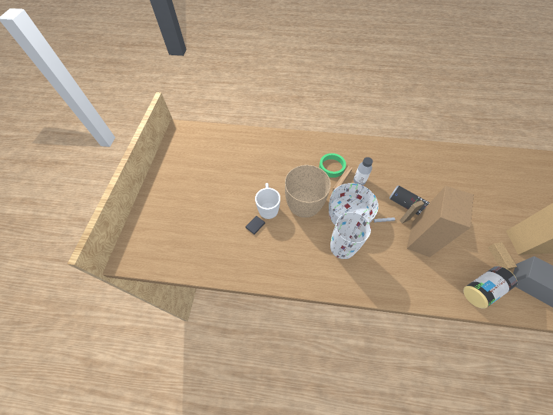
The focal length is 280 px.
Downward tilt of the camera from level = 60 deg
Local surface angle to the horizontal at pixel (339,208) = 0 deg
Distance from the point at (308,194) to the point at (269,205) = 14.1cm
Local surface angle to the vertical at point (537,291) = 0 deg
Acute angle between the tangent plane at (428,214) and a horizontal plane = 90 deg
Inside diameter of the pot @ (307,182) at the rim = 13.4cm
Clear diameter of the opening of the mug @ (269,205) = 7.0cm
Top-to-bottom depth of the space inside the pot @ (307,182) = 11.4cm
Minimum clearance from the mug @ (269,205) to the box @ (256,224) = 1.0cm
